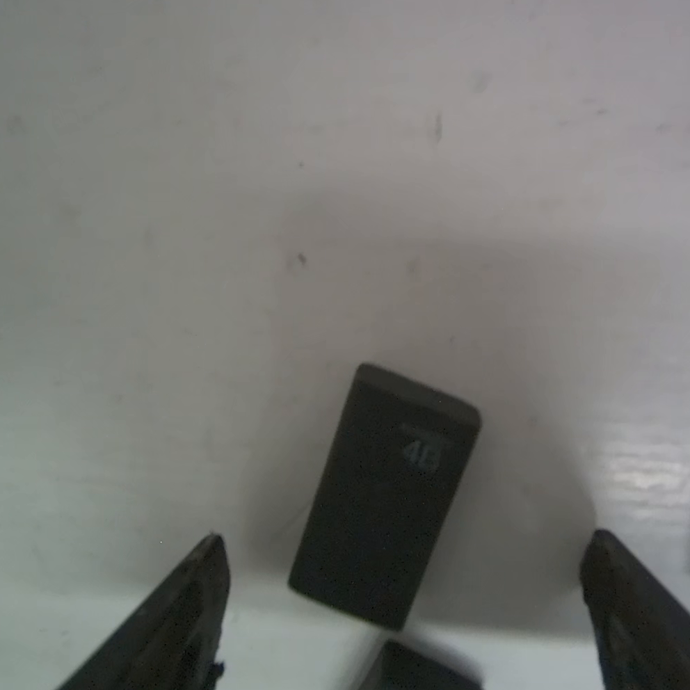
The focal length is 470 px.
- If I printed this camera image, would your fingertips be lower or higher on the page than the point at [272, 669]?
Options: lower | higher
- higher
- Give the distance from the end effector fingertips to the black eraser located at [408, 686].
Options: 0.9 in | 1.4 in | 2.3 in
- 0.9 in
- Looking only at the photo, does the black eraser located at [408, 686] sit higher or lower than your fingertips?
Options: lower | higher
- lower
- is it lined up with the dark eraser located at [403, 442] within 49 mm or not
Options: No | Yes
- Yes
